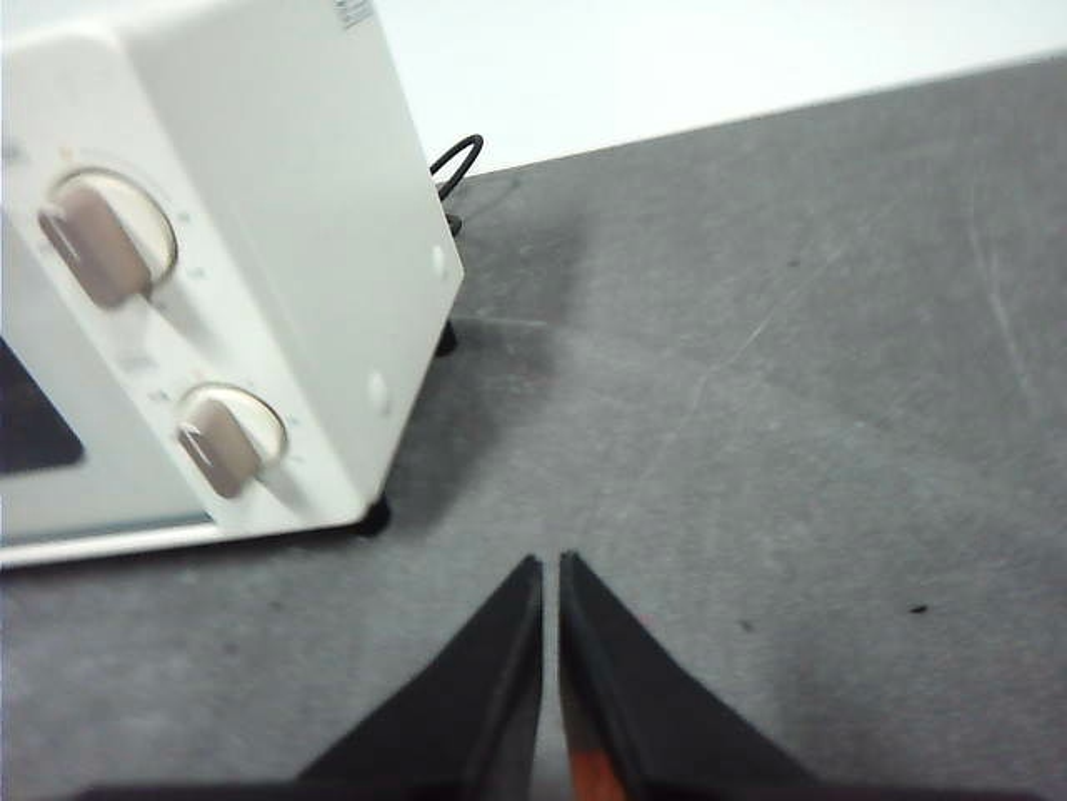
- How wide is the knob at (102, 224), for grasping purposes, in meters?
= 0.028
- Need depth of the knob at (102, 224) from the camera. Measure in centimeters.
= 21.1
